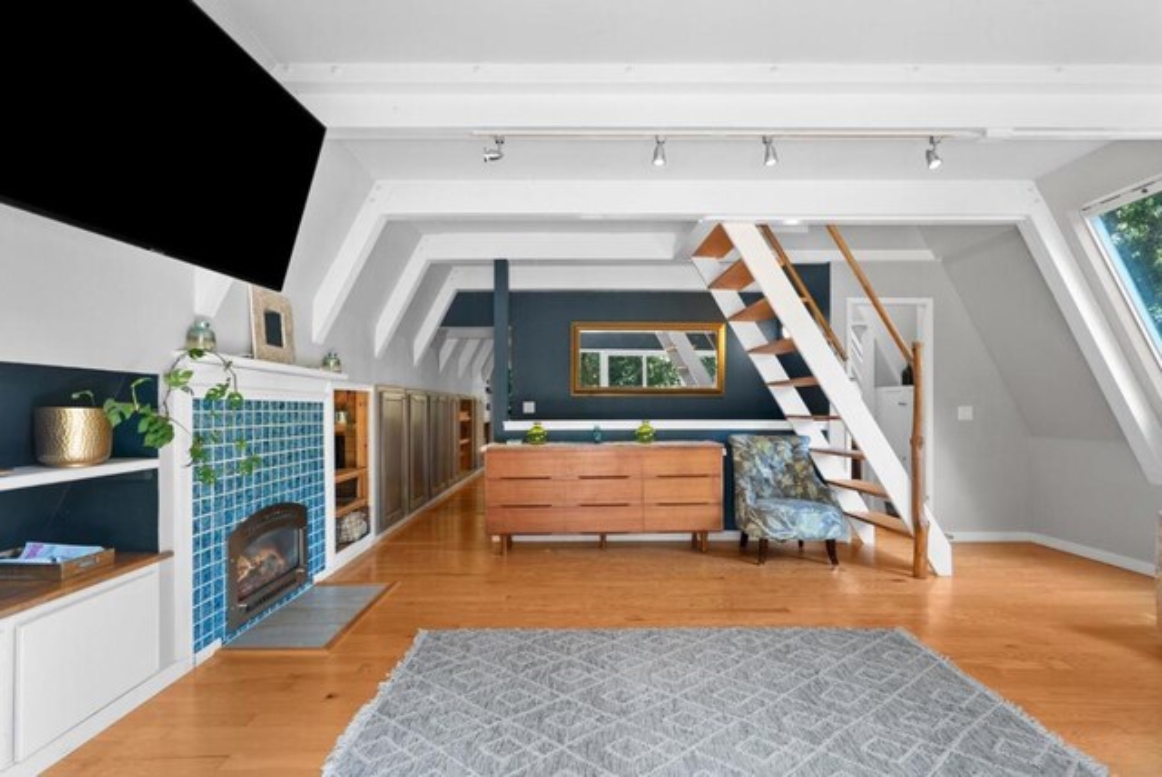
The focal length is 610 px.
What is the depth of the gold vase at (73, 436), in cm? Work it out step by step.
Endpoints: (33, 436), (112, 436)
True span ≈ 28.5 cm
Span in pixels = 112 − 33 = 79 px
Depth = focal length × true span / span in pixels = 610 × 28.5 / 79 = 220.1 cm
